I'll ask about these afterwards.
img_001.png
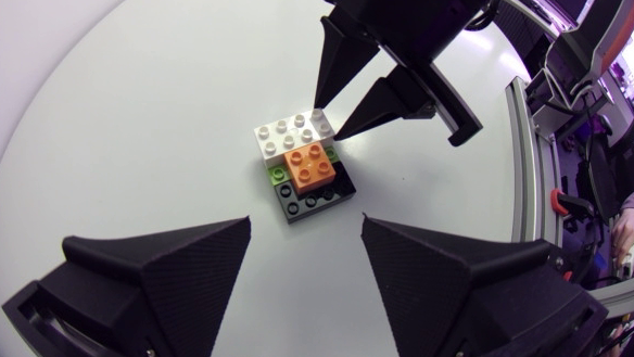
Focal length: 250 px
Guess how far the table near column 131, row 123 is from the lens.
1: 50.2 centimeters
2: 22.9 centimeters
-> 2
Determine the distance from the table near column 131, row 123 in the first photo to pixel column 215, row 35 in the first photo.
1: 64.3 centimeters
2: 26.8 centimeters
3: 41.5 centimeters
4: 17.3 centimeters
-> 4
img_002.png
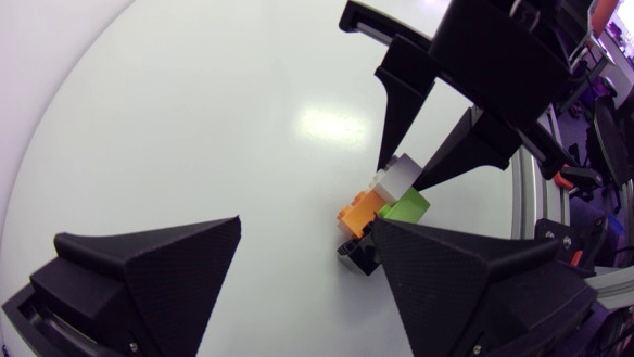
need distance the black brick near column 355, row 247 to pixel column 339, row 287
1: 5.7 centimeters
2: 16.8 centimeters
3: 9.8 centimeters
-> 1
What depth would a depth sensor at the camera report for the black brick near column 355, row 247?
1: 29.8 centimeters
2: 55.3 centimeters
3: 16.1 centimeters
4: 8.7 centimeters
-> 3
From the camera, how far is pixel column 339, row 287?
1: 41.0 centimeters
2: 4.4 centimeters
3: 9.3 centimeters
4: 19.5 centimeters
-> 4
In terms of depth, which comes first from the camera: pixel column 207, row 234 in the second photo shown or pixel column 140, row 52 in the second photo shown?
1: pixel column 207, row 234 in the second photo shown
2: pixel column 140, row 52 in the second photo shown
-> 1
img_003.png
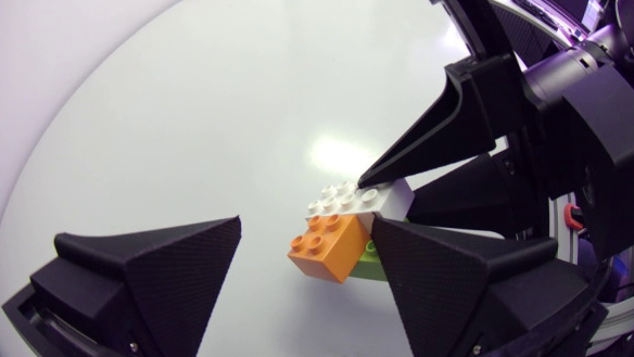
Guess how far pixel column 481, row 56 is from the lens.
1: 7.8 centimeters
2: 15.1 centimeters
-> 1
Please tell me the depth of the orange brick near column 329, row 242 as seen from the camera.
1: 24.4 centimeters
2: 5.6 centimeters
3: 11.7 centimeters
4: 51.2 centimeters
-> 3
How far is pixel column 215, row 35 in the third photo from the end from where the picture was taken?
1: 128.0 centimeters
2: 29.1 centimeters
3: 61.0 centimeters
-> 2
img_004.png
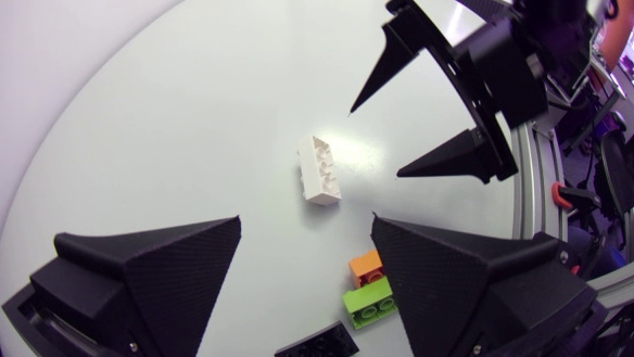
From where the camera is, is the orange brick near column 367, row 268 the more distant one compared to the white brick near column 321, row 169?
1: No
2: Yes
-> 1
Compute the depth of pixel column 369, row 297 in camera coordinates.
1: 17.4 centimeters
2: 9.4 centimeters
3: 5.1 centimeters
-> 1
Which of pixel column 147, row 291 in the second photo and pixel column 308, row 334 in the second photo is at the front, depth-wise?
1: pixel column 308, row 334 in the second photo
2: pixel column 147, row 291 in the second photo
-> 2
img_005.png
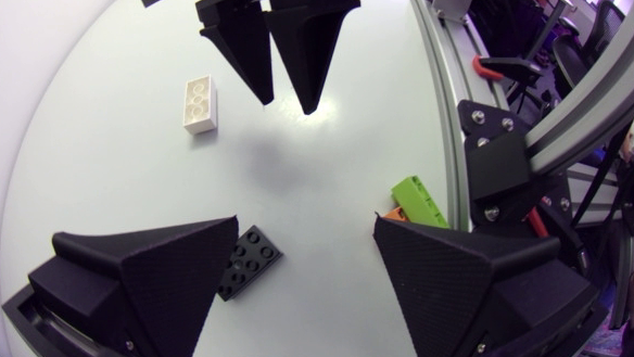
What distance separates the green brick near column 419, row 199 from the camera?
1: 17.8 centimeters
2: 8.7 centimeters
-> 1
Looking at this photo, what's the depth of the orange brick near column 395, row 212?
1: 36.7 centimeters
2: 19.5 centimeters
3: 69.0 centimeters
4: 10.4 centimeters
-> 2
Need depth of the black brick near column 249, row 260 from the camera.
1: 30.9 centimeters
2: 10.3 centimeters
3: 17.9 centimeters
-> 3
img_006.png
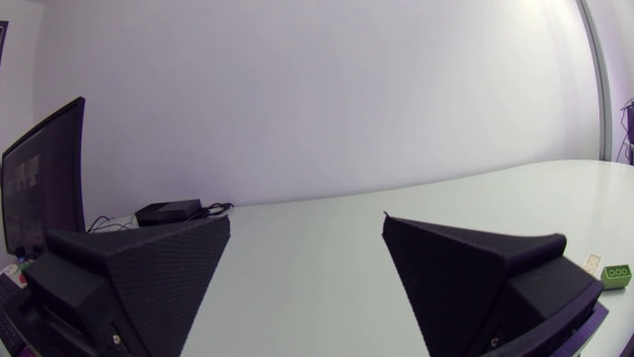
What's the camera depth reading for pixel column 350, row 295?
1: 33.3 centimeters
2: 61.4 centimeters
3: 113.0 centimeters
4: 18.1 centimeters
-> 1
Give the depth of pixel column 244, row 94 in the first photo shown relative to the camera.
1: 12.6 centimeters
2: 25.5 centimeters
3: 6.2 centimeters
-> 2
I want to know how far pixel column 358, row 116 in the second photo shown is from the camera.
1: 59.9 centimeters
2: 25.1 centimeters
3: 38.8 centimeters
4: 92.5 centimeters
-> 2
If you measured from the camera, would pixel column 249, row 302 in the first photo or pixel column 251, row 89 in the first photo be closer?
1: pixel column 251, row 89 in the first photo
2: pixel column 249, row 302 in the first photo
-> 2
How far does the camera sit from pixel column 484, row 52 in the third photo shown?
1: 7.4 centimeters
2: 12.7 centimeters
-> 1
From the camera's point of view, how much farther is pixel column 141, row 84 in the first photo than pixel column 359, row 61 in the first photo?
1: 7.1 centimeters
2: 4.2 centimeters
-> 1
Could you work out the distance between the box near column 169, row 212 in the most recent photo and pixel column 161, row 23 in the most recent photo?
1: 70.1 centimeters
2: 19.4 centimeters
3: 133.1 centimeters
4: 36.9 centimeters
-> 1
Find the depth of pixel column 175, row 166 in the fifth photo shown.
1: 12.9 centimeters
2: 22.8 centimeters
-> 2
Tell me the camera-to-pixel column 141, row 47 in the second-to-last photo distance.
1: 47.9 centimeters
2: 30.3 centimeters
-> 2
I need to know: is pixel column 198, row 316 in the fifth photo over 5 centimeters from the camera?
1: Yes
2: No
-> 1
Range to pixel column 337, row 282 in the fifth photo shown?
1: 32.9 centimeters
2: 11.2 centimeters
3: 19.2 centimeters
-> 3
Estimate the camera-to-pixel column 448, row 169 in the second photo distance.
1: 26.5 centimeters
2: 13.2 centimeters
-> 2
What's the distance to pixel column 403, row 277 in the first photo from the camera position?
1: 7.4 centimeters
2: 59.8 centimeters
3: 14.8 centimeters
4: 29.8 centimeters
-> 1
